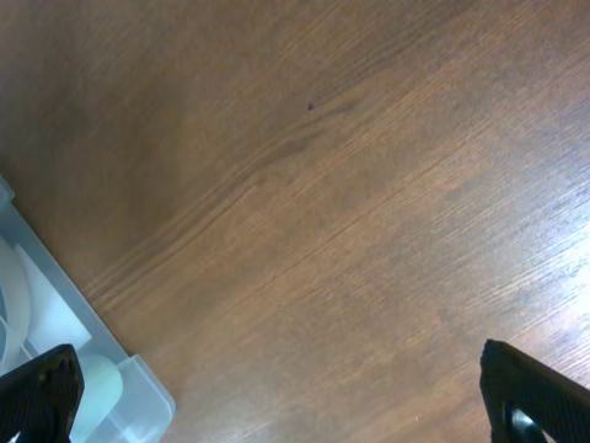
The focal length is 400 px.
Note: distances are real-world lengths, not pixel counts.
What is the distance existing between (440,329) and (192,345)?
222 millimetres

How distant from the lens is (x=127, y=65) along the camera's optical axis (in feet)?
1.140

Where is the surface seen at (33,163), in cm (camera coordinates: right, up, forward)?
(-26.0, 5.8, 38.0)

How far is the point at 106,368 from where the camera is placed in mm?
381

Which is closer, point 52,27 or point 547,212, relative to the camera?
point 547,212

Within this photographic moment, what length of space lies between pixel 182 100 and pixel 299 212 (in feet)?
0.463

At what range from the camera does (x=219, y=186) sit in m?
0.347

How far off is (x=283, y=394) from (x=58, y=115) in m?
0.338

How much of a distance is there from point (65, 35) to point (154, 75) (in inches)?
3.91

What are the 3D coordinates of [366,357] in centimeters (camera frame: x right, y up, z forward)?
(6.1, -11.6, 34.4)

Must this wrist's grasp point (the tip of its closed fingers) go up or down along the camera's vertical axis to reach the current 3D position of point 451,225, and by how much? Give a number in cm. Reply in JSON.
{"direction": "up", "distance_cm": 3.1}

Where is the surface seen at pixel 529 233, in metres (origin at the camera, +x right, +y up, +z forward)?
(0.175, -0.009, 0.307)

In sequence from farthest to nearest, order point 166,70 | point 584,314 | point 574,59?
point 166,70 → point 584,314 → point 574,59

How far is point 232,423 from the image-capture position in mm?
379

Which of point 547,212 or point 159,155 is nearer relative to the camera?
point 547,212

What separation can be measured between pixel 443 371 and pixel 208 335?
0.206 meters

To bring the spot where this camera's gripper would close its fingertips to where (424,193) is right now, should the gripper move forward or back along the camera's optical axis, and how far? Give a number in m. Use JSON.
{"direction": "forward", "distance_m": 0.222}

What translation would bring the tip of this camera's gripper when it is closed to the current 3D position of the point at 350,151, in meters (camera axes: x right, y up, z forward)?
(0.050, 0.090, 0.228)

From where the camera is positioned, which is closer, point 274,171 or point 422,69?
point 422,69

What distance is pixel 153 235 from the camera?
366 millimetres

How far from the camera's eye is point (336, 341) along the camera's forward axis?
0.347 m

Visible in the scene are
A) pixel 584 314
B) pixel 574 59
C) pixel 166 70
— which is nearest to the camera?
pixel 574 59

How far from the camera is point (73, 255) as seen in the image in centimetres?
38.6

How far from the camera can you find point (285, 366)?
0.360 m

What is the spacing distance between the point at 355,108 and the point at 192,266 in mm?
198

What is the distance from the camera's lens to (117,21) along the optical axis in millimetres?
343

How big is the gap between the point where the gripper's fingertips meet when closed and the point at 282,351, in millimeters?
276
